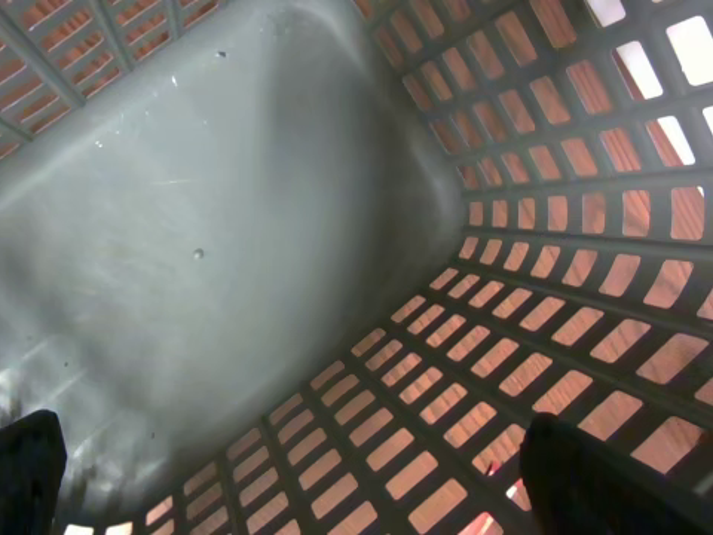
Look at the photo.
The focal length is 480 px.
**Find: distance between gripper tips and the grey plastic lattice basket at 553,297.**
21.7 cm.

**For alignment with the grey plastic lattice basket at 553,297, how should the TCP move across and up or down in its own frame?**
Right: 14.2 cm, then down: 5.5 cm.

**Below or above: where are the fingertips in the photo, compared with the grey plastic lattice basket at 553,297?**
Below.

